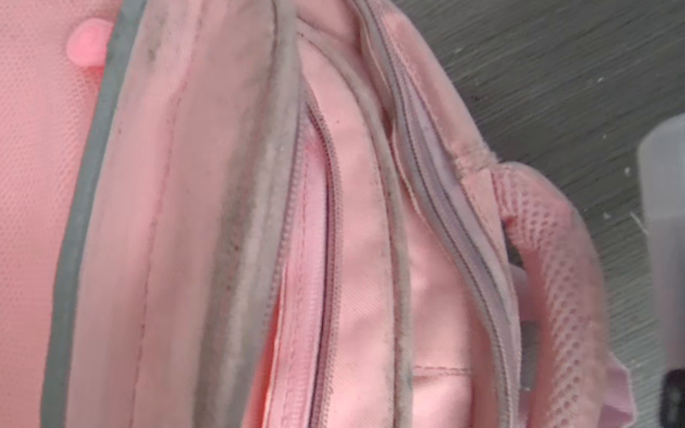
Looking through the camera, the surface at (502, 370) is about nineteen centimetres away.
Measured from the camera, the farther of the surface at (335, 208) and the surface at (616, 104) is the surface at (616, 104).
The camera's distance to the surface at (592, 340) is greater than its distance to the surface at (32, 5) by four centimetres.
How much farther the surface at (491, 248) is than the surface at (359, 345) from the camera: three centimetres.
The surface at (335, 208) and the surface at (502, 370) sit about eight centimetres from each other.
